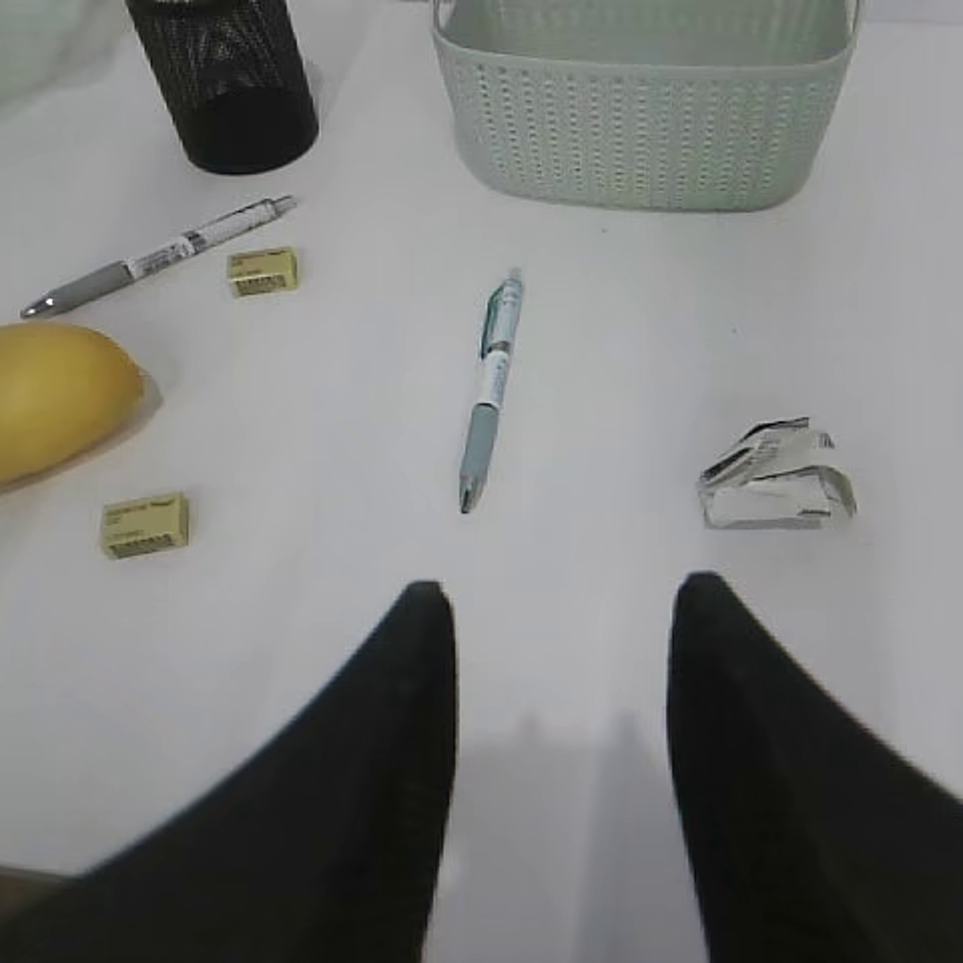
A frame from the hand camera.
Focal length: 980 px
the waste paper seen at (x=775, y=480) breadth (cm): 5.7
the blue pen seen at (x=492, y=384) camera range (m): 0.436
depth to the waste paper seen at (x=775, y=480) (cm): 40.1
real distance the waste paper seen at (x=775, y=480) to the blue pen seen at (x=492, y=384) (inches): 5.1
